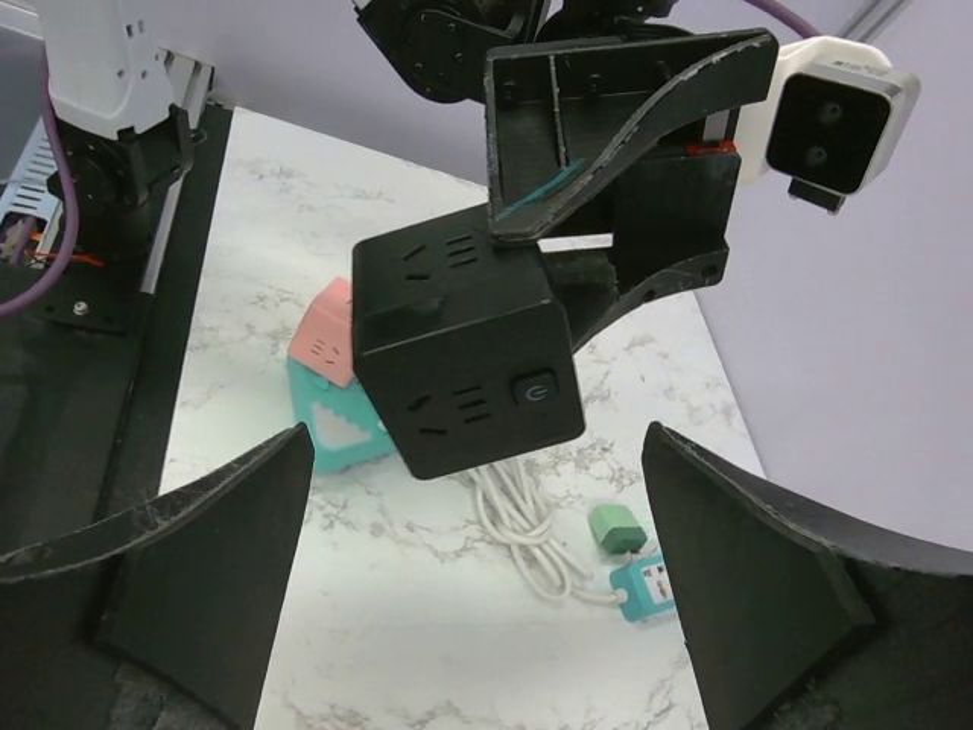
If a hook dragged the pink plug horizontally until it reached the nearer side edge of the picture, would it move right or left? Left
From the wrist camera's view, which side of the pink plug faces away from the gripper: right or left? Left
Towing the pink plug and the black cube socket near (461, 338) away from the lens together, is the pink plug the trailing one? No
